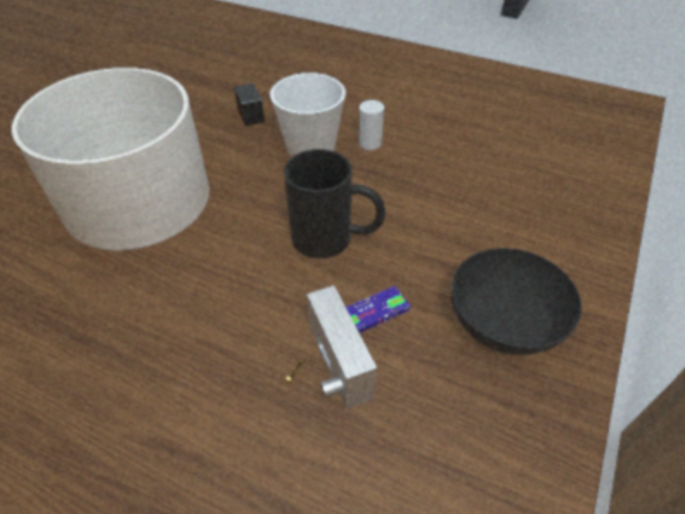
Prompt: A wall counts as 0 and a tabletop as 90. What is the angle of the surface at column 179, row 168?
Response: 0°

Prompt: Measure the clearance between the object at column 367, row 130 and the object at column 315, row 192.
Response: 0.136 m

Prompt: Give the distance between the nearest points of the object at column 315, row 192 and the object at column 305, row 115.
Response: 0.088 m

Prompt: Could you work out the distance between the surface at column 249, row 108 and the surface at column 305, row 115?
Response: 0.132 m

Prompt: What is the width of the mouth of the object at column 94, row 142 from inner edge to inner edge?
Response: 0.164 m

